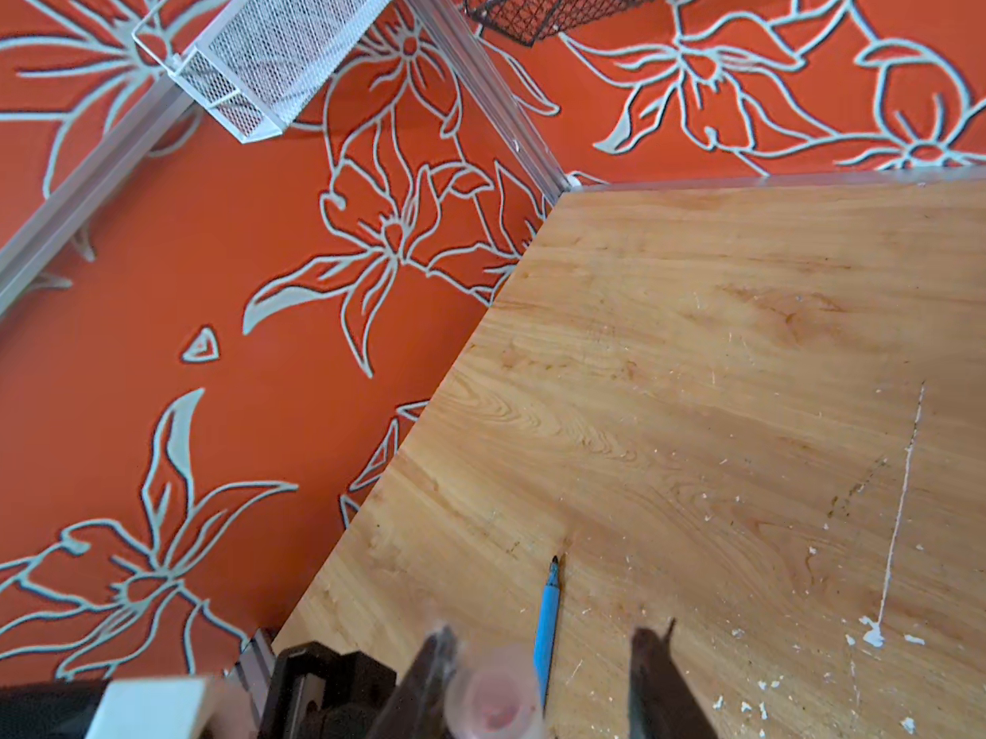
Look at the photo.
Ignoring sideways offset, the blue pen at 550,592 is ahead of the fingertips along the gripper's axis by 27 cm.
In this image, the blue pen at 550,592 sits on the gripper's right.
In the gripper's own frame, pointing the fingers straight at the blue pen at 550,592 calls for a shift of 1 cm right and 30 cm down.
